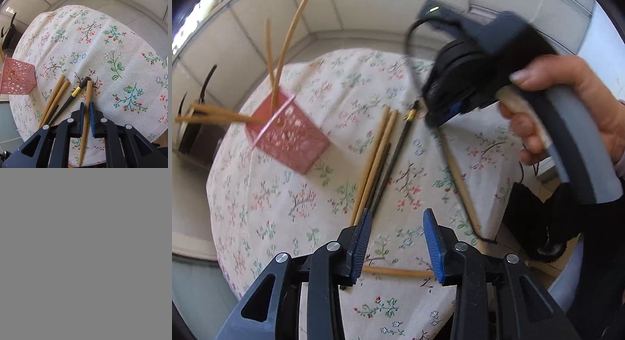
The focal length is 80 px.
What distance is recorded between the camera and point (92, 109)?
0.324ft

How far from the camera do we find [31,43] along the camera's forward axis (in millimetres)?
226

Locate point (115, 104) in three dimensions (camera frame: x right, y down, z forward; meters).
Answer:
(0.046, 0.030, 0.107)

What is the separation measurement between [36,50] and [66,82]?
17.6 cm

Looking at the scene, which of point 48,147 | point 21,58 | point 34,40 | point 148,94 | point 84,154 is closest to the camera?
point 48,147

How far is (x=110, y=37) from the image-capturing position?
113 millimetres

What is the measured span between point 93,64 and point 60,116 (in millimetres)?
120

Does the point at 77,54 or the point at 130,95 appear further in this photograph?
the point at 77,54

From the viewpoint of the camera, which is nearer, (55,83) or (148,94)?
(148,94)

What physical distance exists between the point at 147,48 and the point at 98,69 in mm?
92

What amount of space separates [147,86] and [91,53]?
0.338 feet

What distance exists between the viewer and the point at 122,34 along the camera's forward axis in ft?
0.342

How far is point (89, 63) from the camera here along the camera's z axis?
12.7 centimetres

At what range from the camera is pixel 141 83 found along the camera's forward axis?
3.65 inches

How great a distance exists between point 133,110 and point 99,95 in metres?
0.057

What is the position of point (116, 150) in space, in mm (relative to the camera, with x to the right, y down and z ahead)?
(22, 48, 38)

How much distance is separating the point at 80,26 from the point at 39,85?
0.168m

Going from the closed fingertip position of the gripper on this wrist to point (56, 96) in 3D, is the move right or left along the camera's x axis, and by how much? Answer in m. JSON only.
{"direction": "left", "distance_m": 0.060}

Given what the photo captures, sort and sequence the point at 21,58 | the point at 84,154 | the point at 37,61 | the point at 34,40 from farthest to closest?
the point at 21,58, the point at 34,40, the point at 37,61, the point at 84,154

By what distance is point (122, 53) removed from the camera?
0.347 feet

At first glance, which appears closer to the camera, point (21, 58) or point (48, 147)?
point (48, 147)

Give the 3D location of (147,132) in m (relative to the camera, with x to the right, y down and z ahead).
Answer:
(0.101, 0.078, 0.078)

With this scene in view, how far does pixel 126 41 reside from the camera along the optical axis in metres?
0.102

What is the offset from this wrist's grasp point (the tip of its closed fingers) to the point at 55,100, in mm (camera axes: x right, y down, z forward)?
(-63, -7, 18)

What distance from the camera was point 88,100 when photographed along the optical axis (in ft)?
0.390

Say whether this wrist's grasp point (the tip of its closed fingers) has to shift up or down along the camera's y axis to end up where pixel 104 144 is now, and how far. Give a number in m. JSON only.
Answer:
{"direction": "down", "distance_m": 0.066}

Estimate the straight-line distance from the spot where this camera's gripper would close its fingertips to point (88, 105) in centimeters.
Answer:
1.1
